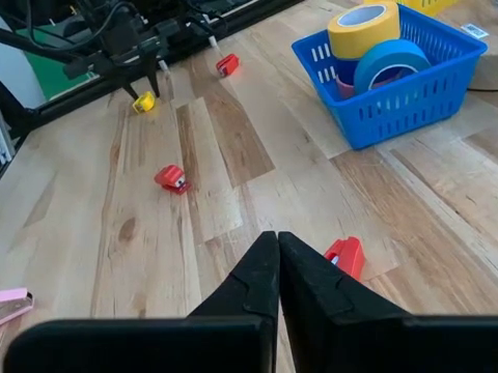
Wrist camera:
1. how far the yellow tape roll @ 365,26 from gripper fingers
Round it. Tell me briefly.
My estimate: 10 inches.
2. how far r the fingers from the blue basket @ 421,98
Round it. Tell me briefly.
8 inches, roughly.
